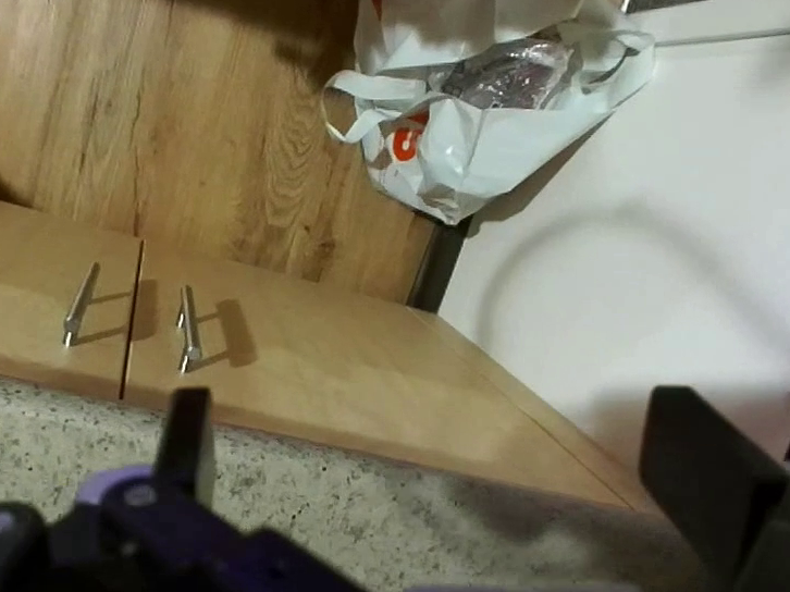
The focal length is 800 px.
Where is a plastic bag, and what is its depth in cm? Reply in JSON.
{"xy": [488, 165], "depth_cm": 89.9}
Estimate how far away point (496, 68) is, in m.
0.875
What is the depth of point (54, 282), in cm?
78.0
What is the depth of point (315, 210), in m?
1.277
